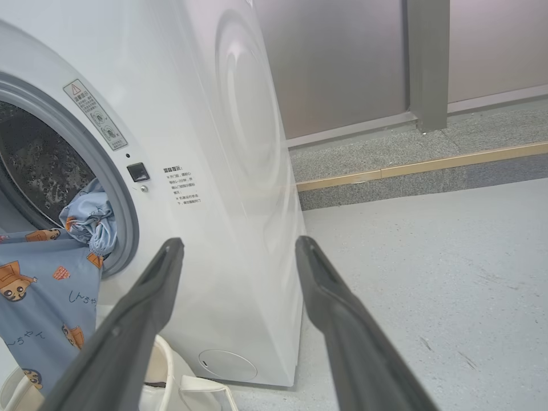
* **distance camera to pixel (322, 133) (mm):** 1211
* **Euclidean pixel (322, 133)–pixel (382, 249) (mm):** 593
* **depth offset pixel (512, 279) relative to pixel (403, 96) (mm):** -497
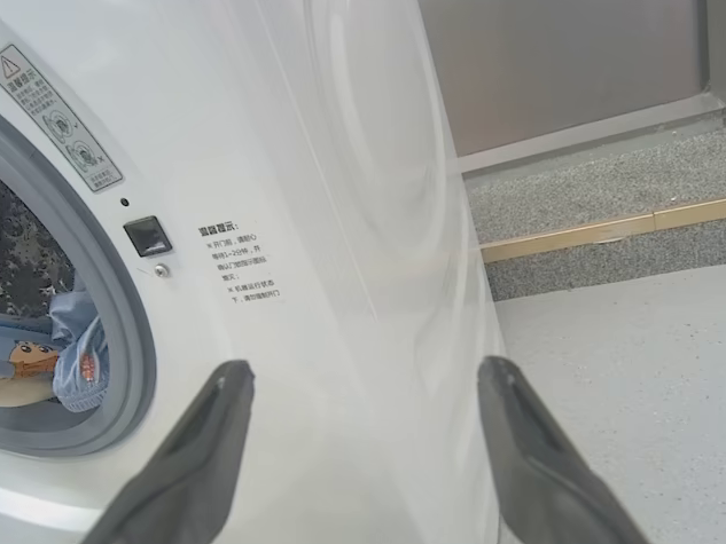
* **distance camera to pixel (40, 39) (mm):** 262
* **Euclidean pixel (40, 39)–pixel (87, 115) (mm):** 41
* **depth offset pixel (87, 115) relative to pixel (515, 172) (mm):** -904
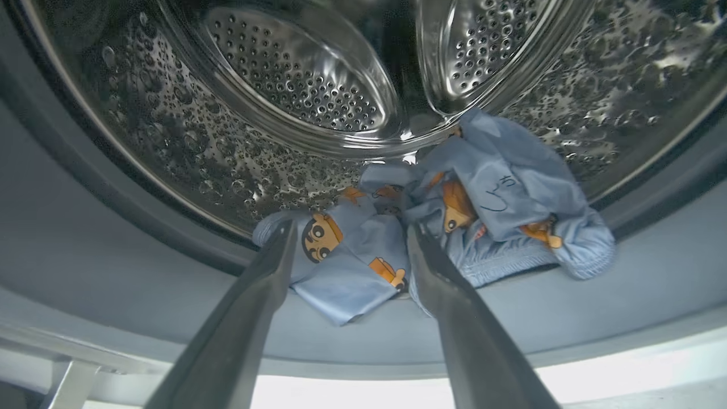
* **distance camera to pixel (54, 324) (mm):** 107
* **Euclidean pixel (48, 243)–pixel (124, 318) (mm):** 48
